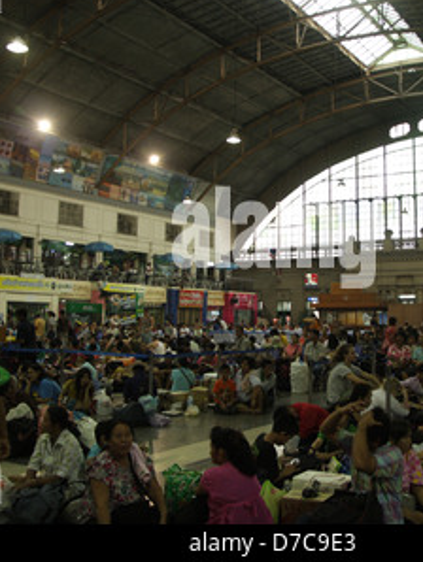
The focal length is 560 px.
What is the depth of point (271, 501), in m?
4.12
